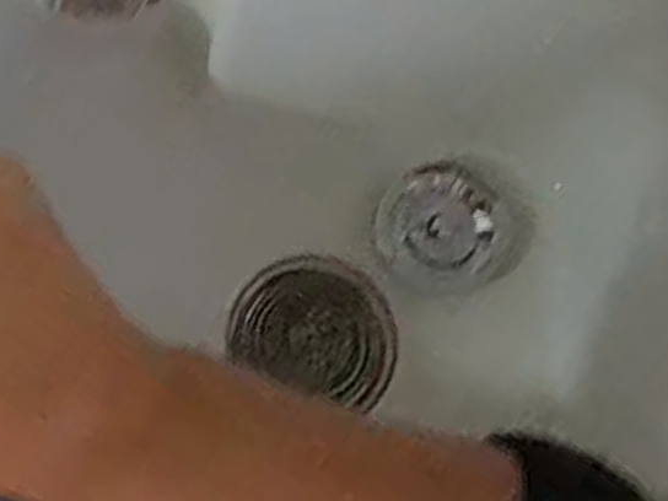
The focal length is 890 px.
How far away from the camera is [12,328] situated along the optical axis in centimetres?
19.7

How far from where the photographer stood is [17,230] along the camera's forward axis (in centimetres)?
20.3

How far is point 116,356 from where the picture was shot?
0.680 ft

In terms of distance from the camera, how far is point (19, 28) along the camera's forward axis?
0.462m

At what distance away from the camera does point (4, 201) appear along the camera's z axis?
0.676ft

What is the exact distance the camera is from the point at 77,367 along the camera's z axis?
204mm

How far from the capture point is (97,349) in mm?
206

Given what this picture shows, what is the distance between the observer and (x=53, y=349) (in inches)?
7.90
